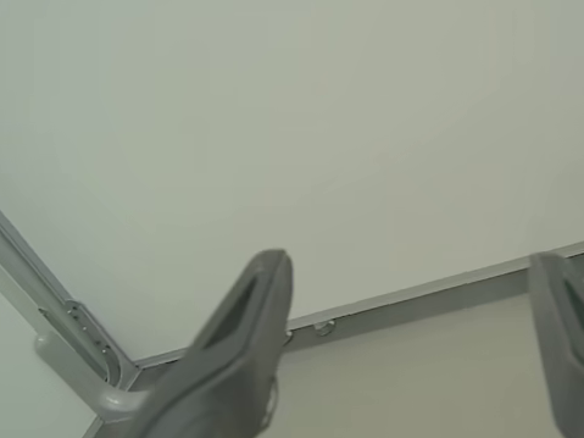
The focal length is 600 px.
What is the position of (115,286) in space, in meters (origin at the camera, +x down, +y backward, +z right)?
(0.125, -1.135, -0.315)

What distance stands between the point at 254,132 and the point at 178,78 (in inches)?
4.94

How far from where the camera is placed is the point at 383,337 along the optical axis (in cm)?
103.2

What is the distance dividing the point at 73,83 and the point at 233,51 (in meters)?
0.256

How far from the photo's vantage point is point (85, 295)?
1168mm

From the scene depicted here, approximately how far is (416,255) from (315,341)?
12.37 inches

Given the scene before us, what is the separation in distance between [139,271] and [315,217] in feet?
1.165

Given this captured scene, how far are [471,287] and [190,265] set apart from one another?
0.495 metres

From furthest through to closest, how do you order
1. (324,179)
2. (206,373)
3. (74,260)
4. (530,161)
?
(74,260)
(324,179)
(530,161)
(206,373)

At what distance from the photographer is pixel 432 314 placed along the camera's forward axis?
1014mm

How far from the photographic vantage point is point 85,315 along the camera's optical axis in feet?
3.875

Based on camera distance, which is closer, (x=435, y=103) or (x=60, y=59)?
(x=435, y=103)

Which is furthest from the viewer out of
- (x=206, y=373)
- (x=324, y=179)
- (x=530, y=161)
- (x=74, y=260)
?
(x=74, y=260)

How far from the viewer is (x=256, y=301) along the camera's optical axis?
9.9 centimetres

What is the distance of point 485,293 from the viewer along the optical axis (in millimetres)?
990

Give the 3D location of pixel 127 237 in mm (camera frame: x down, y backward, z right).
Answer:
(34, -1064, -273)

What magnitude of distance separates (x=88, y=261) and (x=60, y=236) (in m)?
0.063

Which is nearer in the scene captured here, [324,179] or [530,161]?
[530,161]

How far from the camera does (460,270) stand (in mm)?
916

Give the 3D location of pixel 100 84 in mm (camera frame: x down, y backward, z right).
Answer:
(-191, -927, -270)

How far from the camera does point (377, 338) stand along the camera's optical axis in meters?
1.040

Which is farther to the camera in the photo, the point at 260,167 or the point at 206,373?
the point at 260,167

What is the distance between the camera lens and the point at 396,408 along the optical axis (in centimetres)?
86.4
